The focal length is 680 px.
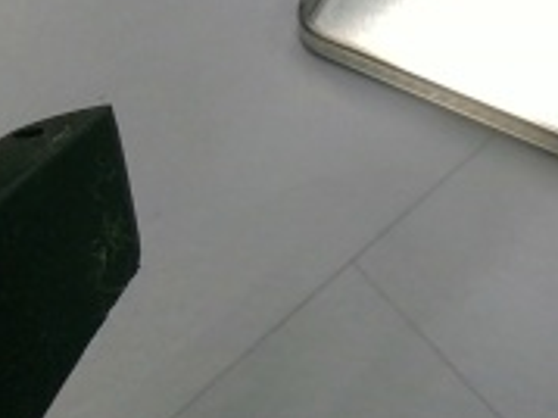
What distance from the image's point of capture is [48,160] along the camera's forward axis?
78 millimetres

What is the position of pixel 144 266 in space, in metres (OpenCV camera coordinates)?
(-0.030, 0.014, 0.172)

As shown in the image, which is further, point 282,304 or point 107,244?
point 282,304

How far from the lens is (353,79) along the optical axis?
0.18 m

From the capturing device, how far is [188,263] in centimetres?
17.1

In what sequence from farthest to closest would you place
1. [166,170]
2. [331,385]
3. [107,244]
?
[166,170], [331,385], [107,244]

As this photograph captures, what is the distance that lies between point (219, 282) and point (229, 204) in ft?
0.07

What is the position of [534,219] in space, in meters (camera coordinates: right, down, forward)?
(0.066, 0.003, 0.167)

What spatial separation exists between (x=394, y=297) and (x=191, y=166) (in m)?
0.06

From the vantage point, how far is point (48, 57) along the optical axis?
0.19 metres

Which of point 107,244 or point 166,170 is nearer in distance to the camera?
point 107,244

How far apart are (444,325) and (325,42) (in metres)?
0.08

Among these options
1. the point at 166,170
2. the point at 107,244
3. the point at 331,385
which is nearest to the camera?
the point at 107,244

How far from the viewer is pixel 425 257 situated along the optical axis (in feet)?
0.55

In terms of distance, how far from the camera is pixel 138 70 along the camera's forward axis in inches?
7.44

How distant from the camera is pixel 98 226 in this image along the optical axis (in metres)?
0.09

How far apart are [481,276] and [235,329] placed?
6.1 cm

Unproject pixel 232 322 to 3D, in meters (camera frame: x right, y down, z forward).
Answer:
(-0.010, 0.027, 0.166)

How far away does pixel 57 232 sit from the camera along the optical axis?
7.9 cm

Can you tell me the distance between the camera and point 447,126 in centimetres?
17.7

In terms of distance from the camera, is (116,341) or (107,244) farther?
(116,341)

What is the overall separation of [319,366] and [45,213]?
0.10 meters
